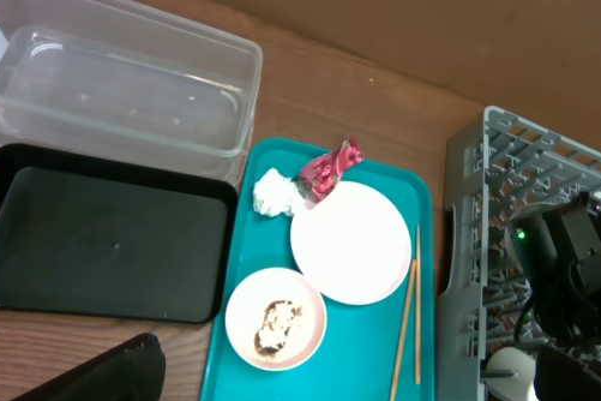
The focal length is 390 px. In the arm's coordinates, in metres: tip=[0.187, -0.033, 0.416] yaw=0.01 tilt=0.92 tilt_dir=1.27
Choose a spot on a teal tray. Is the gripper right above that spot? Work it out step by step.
Teal tray: pixel (324, 396)
Where the gripper would land: (215, 376)
Offset right in the image ≈ 0.136 m
Offset up in the image ≈ -0.022 m
Image right, in the arm's axes = (cos(yaw), sin(yaw)) = (cos(0.01), sin(0.01)) = (1.000, 0.010)
Image up, in the arm's axes = (-sin(yaw), cos(yaw)) = (-0.010, 1.000)
Move = offset right × image right + offset up × image up = 0.136 × (1.000, 0.010) + (-0.022) × (-0.010, 1.000) = (0.136, -0.021) m
Target = tip + move = (0.187, -0.033) + (0.136, -0.021) = (0.323, -0.054) m
Length of the move = √(0.136² + (-0.021)²) = 0.138 m
Lined up (within 0.02 m)? 0.138 ≥ 0.02, so no
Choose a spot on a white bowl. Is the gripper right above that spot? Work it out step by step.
White bowl: pixel (274, 283)
Where the gripper would land: (215, 376)
Offset right in the image ≈ 0.054 m
Offset up in the image ≈ 0.108 m
Image right, in the arm's axes = (cos(yaw), sin(yaw)) = (cos(0.01), sin(0.01)) = (1.000, 0.010)
Image up, in the arm's axes = (-sin(yaw), cos(yaw)) = (-0.010, 1.000)
Move = offset right × image right + offset up × image up = 0.054 × (1.000, 0.010) + 0.108 × (-0.010, 1.000) = (0.053, 0.109) m
Target = tip + move = (0.187, -0.033) + (0.053, 0.109) = (0.240, 0.076) m
Length of the move = √(0.053² + 0.109²) = 0.121 m
Lined up (within 0.02 m)? 0.121 ≥ 0.02, so no
